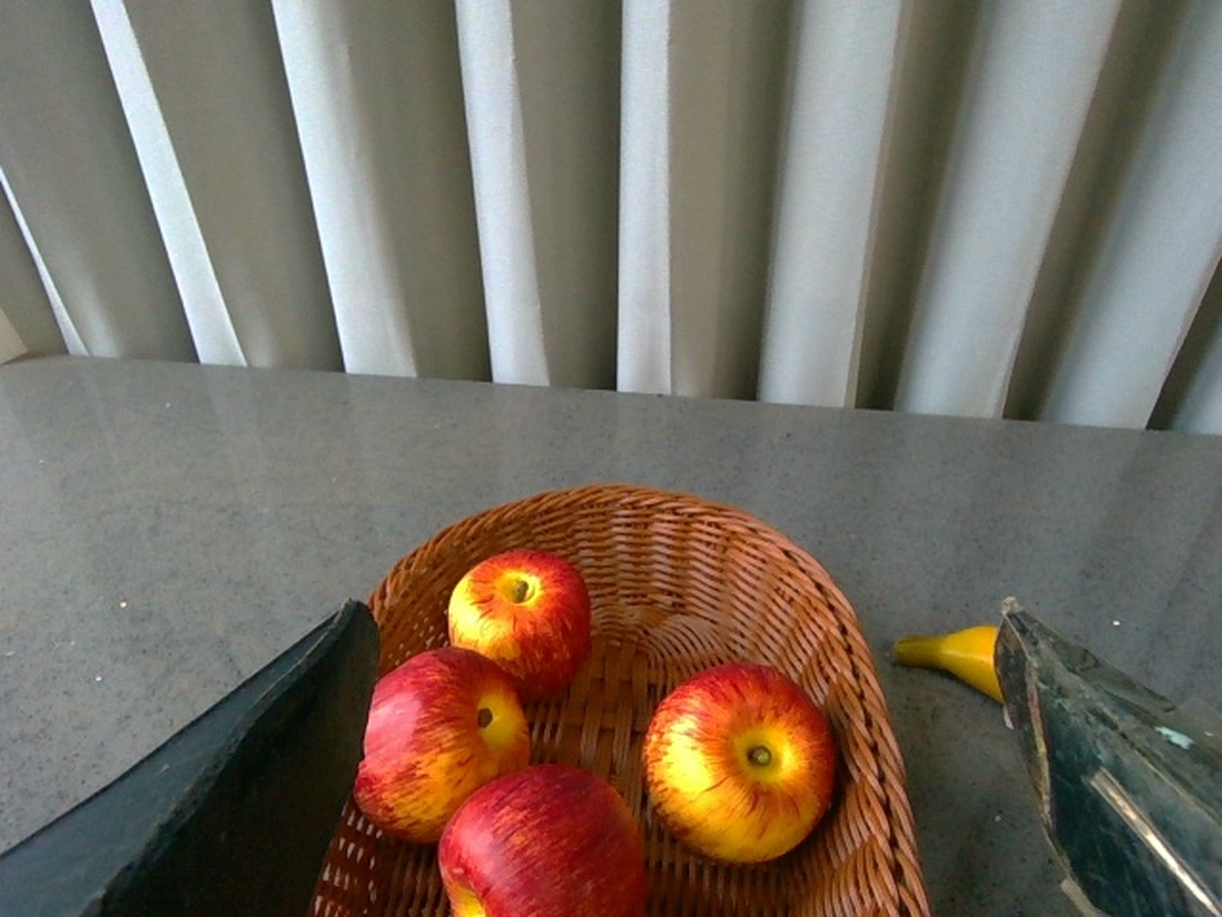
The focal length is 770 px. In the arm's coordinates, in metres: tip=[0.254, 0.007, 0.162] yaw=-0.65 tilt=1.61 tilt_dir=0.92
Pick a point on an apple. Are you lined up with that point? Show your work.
Apple: pixel (739, 749)
Spot straight below the gripper: below the image
Error right in the image ≈ 0.044 m
Error up in the image ≈ 0.122 m
Image right, in the arm's axes = (cos(yaw), sin(yaw)) = (cos(-0.65), sin(-0.65)) = (0.796, -0.605)
Image up, in the arm's axes = (-sin(yaw), cos(yaw)) = (0.605, 0.796)
Move = error right · image right + error up · image up = 0.044 · (0.796, -0.605) + 0.122 · (0.605, 0.796) = (0.109, 0.070) m
Goal = tip + move = (0.254, 0.007) + (0.109, 0.070) = (0.363, 0.077) m
Length of the move = √(0.109² + 0.070²) = 0.130 m
Lined up (within 0.02 m)? 0.130 ≥ 0.02, so no
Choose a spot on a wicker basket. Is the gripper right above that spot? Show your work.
Wicker basket: pixel (697, 587)
Spot straight below the gripper: below the image
Error right in the image ≈ 0.046 m
Error up in the image ≈ 0.268 m
Image right, in the arm's axes = (cos(yaw), sin(yaw)) = (cos(-0.65), sin(-0.65)) = (0.796, -0.605)
Image up, in the arm's axes = (-sin(yaw), cos(yaw)) = (0.605, 0.796)
Move = error right · image right + error up · image up = 0.046 · (0.796, -0.605) + 0.268 · (0.605, 0.796) = (0.199, 0.185) m
Goal = tip + move = (0.254, 0.007) + (0.199, 0.185) = (0.453, 0.192) m
Length of the move = √(0.199² + 0.185²) = 0.272 m
Lined up (within 0.02 m)? 0.272 ≥ 0.02, so no
